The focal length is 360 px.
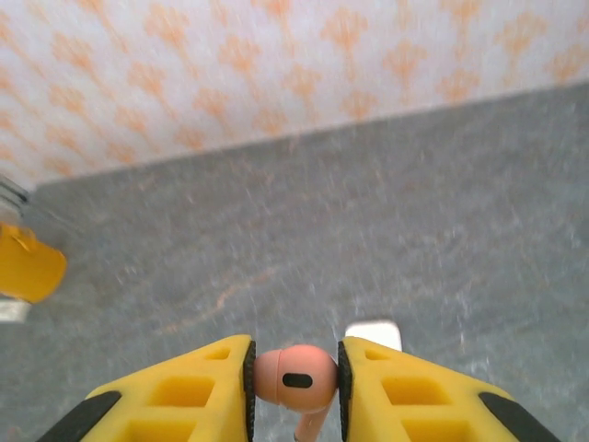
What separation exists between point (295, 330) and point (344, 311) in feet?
0.206

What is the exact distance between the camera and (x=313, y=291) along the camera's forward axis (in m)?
0.452

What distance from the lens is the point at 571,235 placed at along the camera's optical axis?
0.403 m

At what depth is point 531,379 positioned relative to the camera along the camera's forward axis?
13.61 inches

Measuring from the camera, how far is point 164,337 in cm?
47.6

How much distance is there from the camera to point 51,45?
473 mm

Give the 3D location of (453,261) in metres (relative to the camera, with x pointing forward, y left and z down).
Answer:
(0.425, -0.184, 0.051)

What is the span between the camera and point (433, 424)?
2.26 inches

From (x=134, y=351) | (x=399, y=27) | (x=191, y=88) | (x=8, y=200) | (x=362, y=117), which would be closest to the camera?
(x=399, y=27)

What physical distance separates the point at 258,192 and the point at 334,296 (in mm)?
208

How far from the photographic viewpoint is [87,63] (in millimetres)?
495

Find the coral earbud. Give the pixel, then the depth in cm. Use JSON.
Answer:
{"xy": [294, 378], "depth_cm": 8.4}

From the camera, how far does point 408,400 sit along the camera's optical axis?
0.237 feet

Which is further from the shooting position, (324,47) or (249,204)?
(249,204)

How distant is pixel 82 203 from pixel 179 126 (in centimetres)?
24.7

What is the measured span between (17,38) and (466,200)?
24.34 inches

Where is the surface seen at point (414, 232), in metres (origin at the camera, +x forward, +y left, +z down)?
(0.456, -0.148, 0.018)

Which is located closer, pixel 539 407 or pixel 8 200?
pixel 539 407
